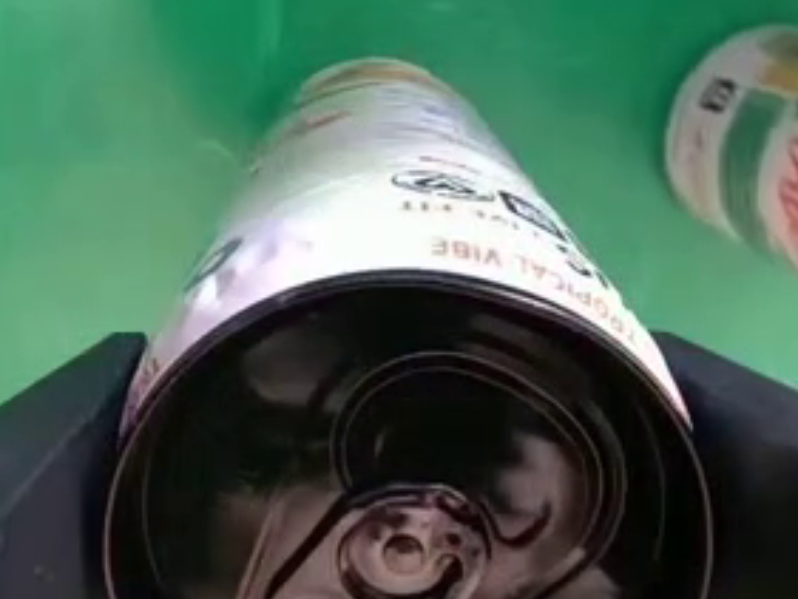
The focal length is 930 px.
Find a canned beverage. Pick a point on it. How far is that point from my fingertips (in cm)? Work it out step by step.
Where the fingertips would meet: pixel (416, 388), depth ≈ 10.9 cm
Canned beverage: pixel (407, 498), depth ≈ 8.0 cm
Forward = object depth - fingertip depth = 8.0 - 10.9 = -2.9 cm
Right of the fingertips ≈ -0.4 cm
Down from the fingertips ≈ 0.5 cm
Distance = √(forward² + right² + down²) = √((-2.9)² + (-0.4)² + 0.5²) = 3.0 cm
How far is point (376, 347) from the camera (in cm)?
7.8
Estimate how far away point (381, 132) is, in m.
0.13
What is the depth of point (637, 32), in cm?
23.9
